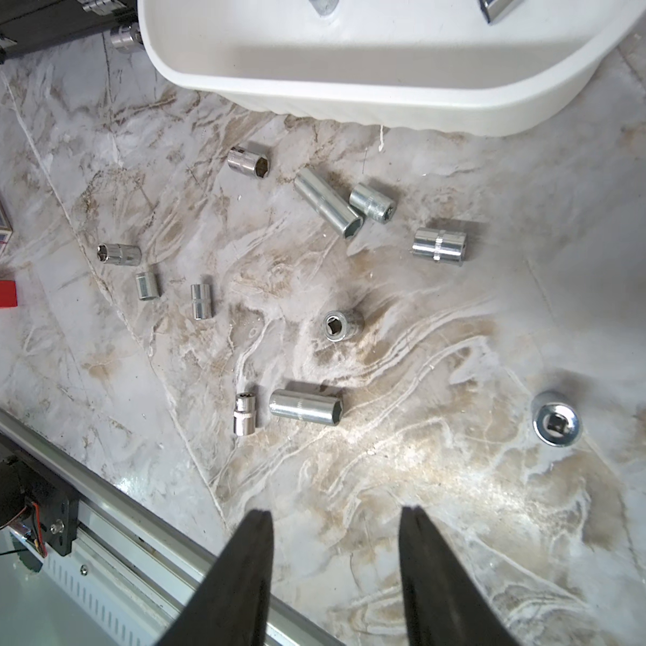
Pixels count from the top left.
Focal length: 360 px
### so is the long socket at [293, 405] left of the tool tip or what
yes

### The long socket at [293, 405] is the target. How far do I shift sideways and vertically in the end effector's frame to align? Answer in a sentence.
To center the long socket at [293, 405] on the tool axis, the gripper moves 3.1 cm left and 6.2 cm down.

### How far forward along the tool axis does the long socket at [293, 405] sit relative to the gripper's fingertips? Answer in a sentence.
Moving straight along its axis, the tool tip reaches the level of the long socket at [293, 405] after 12.4 cm.

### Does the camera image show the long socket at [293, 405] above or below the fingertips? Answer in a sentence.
In the camera image, the long socket at [293, 405] is above the fingertips.

